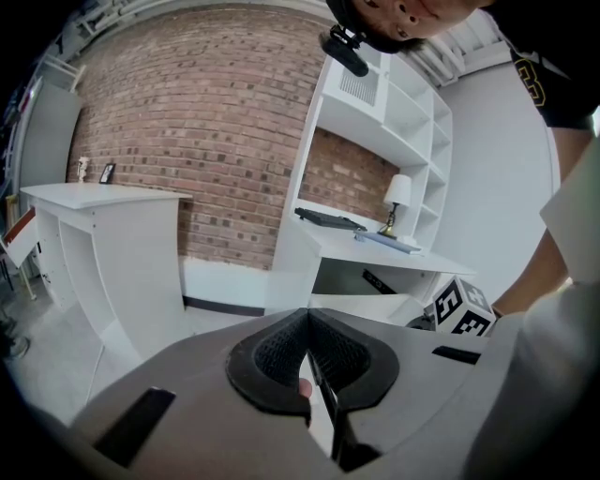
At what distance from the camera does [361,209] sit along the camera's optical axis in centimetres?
93.1

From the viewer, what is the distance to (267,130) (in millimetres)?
666

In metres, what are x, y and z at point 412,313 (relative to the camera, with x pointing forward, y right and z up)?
(0.336, 0.323, -0.224)

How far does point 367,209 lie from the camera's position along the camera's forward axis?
3.087 ft

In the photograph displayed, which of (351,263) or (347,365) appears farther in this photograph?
(351,263)

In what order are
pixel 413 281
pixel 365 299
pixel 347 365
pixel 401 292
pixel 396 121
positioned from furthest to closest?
pixel 396 121 > pixel 401 292 > pixel 413 281 > pixel 365 299 > pixel 347 365

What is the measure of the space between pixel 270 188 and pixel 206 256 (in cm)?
57.2

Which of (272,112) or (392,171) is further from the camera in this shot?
(392,171)

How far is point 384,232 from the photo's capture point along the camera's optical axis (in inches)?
31.00

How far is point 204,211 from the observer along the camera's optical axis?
709 mm

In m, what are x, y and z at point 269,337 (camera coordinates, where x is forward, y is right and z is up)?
(0.062, -0.017, -0.050)

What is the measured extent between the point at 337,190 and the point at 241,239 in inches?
26.20

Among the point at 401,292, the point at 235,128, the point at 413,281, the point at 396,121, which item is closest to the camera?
the point at 413,281

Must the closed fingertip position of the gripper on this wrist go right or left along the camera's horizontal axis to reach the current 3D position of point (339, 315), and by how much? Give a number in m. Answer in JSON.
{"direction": "right", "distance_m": 0.018}

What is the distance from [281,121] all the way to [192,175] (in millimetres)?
589

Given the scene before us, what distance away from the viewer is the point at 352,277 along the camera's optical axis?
687 millimetres

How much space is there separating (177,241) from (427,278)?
121.2 cm

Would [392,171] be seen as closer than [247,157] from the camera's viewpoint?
No

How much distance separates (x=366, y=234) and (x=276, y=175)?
578 millimetres

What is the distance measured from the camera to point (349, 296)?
0.982ft

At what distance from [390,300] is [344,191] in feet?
2.334

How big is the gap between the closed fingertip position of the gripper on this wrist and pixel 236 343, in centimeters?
6.8

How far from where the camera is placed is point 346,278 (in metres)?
0.729

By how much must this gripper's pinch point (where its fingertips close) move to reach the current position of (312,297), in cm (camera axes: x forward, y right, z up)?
(15.7, 0.9, -6.2)

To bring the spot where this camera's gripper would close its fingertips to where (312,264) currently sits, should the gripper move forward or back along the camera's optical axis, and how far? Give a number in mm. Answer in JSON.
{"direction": "forward", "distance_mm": 105}

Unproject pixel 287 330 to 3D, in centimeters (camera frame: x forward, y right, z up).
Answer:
(7.7, -1.0, -5.5)

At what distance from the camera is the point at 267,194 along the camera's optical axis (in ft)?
2.528
